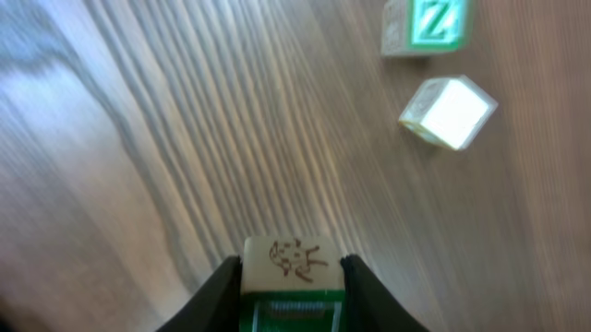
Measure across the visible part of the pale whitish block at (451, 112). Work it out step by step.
Physical size: about 4.1 cm
Endpoints: (419, 89), (476, 131)
Apparent size = sqrt((476 - 419)^2 + (131 - 89)^2) = 71 px
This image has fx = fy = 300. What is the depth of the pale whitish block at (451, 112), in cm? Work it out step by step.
Depth = focal length * physical size / apparent size = 300 * 4.1 / 71 = 17.3 cm
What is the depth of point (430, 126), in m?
0.163
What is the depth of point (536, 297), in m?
0.245
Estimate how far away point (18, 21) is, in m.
0.152
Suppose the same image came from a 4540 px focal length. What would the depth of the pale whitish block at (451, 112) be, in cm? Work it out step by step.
Depth = focal length * physical size / apparent size = 4540 * 4.1 / 71 = 262.2 cm
